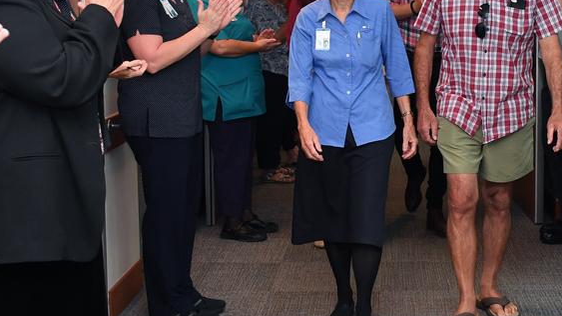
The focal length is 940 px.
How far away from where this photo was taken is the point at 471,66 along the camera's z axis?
392cm

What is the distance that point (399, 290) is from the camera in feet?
15.5

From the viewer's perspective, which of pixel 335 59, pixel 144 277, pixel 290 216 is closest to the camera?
pixel 335 59

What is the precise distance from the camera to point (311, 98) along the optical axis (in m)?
3.99

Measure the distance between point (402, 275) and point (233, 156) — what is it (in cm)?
122

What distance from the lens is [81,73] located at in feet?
7.24

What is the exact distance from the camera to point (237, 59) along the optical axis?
5.30 meters

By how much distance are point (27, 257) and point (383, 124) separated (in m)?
1.95

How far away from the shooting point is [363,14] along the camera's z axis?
3.90 metres

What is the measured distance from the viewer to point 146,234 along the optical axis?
4.12 m

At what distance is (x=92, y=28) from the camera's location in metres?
2.30

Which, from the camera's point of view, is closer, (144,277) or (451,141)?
(451,141)

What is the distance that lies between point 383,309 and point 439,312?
0.86 feet

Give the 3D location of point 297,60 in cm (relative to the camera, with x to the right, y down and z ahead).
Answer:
(7, -41, 395)

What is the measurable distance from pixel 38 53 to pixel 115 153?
2.32 metres

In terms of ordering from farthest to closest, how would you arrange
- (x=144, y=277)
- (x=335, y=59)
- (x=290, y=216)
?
1. (x=290, y=216)
2. (x=144, y=277)
3. (x=335, y=59)

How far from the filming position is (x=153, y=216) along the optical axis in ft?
13.3

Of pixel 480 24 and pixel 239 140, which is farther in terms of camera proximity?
pixel 239 140

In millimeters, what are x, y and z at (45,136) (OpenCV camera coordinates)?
(-554, -52, 2267)

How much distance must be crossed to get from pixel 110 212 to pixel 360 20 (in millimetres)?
1457

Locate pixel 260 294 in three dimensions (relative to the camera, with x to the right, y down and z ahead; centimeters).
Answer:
(-10, 68, 474)

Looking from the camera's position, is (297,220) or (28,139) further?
(297,220)

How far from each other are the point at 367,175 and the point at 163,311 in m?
1.13
